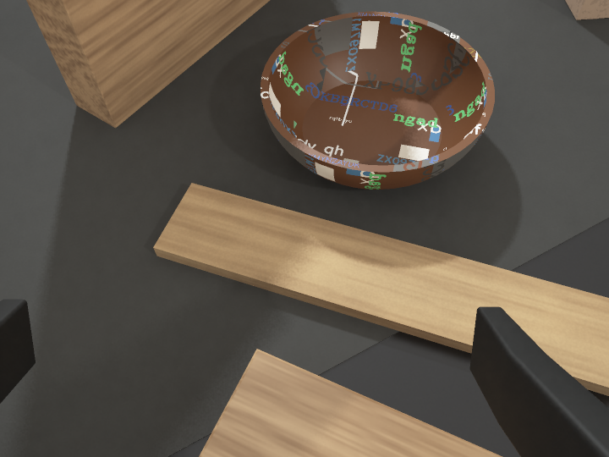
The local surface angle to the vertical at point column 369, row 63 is 40°.
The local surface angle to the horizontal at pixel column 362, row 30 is 77°.
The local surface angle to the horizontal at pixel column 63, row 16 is 90°.
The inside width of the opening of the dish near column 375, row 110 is 8 cm.
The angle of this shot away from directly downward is 34°.
